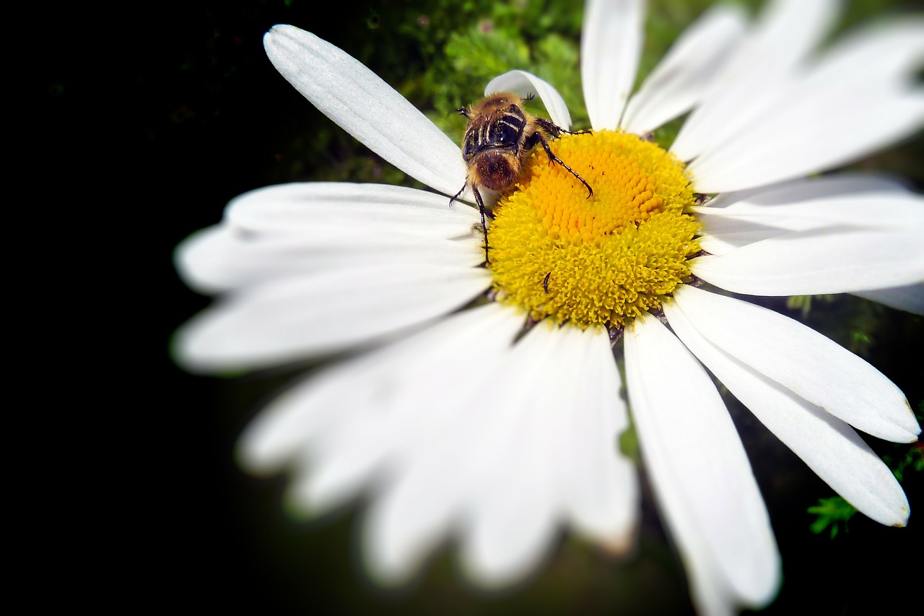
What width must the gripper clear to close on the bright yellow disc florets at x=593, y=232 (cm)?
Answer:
2.1
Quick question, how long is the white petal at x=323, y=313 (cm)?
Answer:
2.5
